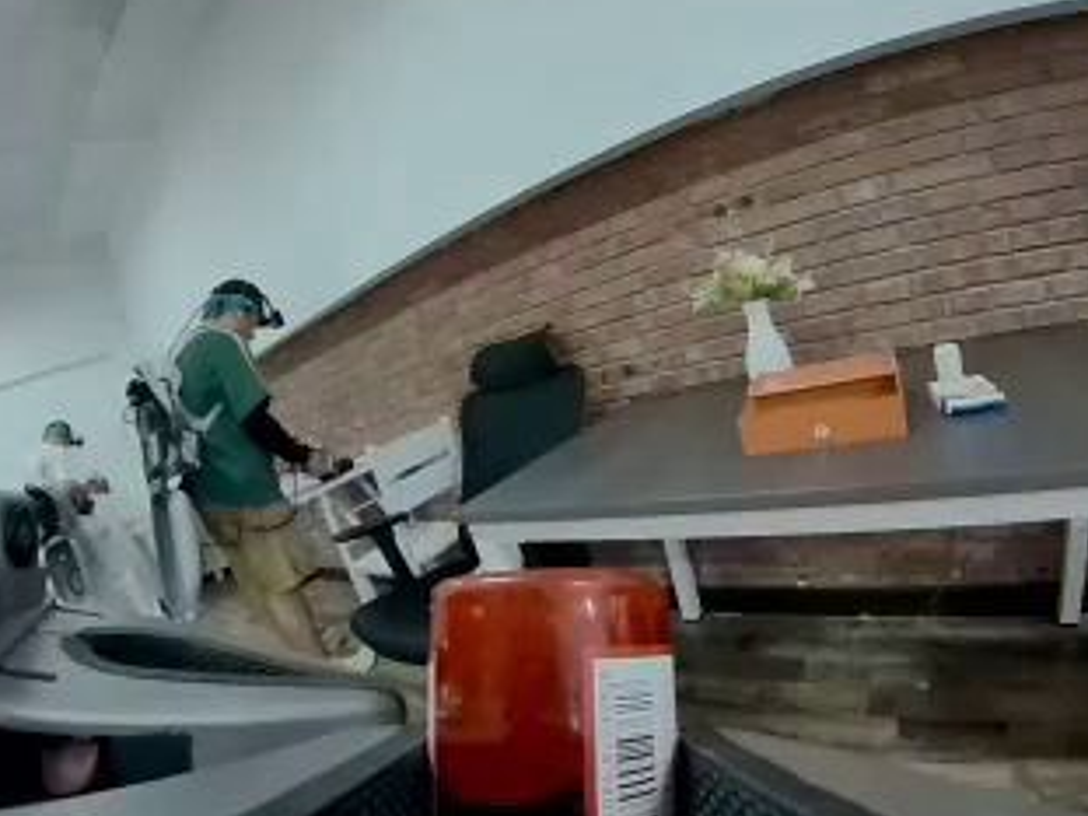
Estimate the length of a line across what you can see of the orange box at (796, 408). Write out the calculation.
Actual size: about 26.2 cm
Endpoints: (738, 417), (901, 394)
Apparent size = sqrt((901 - 738)^2 + (417 - 394)^2) = 165 px
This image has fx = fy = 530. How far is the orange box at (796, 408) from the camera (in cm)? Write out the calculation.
Depth = focal length * actual size / apparent size = 530 * 26.2 / 165 = 84.2 cm
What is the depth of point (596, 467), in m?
0.970
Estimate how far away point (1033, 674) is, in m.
0.922
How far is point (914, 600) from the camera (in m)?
1.259
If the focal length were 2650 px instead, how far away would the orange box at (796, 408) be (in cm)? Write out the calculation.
Depth = focal length * actual size / apparent size = 2650 * 26.2 / 165 = 420.8 cm
